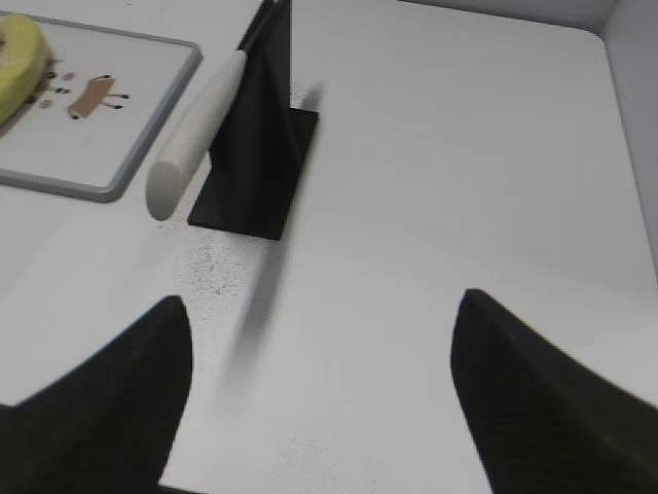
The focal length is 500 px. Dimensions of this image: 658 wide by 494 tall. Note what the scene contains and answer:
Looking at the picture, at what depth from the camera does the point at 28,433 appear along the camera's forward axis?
67mm

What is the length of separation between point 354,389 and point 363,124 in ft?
0.86

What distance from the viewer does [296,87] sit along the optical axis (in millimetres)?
526

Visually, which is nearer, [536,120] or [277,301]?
[277,301]

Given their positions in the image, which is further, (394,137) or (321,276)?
(394,137)

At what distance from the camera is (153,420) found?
95mm

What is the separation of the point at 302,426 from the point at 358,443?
37 millimetres

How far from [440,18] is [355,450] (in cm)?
50.2

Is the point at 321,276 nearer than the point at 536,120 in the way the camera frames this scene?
Yes

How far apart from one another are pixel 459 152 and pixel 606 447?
0.44 metres

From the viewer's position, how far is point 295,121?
0.49m

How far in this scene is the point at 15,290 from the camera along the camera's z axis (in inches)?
14.66

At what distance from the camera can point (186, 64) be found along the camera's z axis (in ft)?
1.74

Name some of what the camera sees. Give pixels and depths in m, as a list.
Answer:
- handle (196, 133): 0.273 m

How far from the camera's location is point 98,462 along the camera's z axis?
0.238 feet

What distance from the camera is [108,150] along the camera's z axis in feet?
1.48

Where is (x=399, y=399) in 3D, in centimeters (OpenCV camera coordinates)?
(4.6, 11.5, 34.0)

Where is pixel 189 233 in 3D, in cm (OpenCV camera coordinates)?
(-11.5, 0.4, 41.2)
